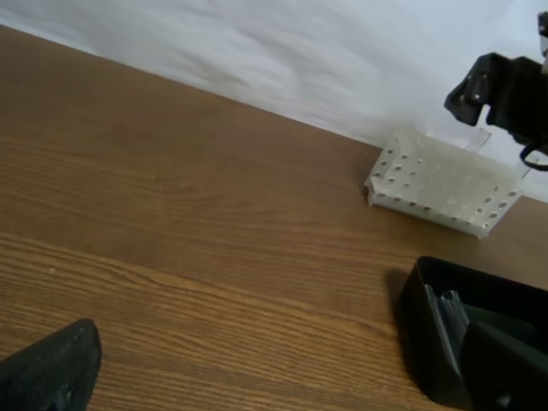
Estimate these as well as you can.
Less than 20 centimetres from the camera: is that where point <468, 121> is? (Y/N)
N

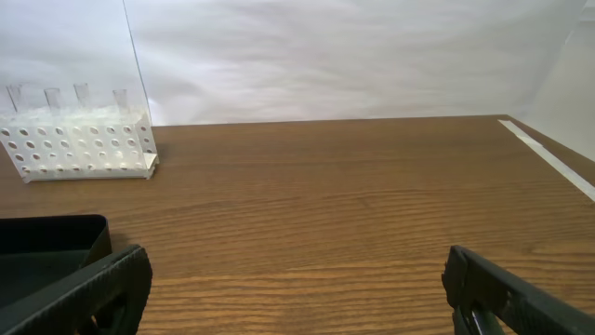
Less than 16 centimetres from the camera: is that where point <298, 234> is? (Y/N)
N

